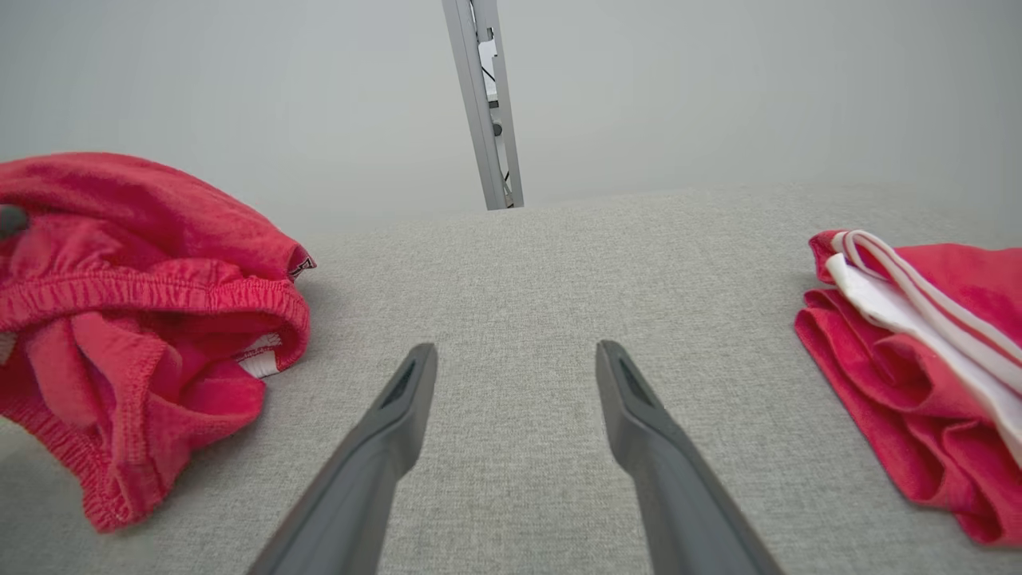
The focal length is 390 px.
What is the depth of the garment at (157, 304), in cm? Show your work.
Real size: about 16.3 cm
Opposite edges: (157, 164), (157, 505)
Apparent size = 505 - 164 = 341 px
Distance from the camera = focal length * real size / apparent size = 390 * 16.3 / 341 = 18.6 cm
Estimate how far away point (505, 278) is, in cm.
27.1
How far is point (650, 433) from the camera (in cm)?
7.5
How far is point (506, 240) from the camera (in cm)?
32.1
